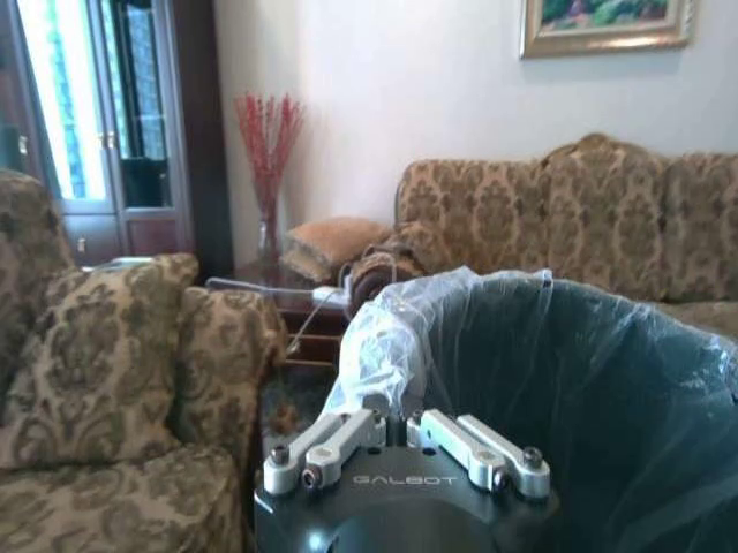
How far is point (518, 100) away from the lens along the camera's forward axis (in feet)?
6.92

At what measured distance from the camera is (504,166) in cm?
191.9

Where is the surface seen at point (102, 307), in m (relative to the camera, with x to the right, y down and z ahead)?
(-0.683, 0.058, 0.935)

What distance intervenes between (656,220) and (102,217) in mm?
3014

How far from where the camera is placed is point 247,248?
8.285ft

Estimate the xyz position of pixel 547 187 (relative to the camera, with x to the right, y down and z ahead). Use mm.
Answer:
(881, -340, 1893)

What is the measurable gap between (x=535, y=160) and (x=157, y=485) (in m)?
1.92

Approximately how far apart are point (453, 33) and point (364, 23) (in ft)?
1.70

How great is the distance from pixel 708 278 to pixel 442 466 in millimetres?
2200

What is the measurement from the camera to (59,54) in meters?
2.19

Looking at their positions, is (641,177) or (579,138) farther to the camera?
(579,138)

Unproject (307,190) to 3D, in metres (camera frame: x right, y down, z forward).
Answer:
(-0.423, -0.413, 2.397)

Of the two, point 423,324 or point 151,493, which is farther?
point 151,493

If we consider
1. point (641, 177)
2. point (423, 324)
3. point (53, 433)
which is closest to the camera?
point (423, 324)

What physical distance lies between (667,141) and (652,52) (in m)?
0.36

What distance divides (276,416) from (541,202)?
148.3 cm

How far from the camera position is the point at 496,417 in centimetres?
27.0

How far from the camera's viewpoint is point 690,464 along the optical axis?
0.23 meters

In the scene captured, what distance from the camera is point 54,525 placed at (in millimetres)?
696

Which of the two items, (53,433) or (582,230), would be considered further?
(582,230)

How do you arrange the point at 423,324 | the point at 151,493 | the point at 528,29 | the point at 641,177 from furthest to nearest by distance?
1. the point at 528,29
2. the point at 641,177
3. the point at 151,493
4. the point at 423,324

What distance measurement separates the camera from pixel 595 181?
6.029ft

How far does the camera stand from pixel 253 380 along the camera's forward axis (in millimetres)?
981
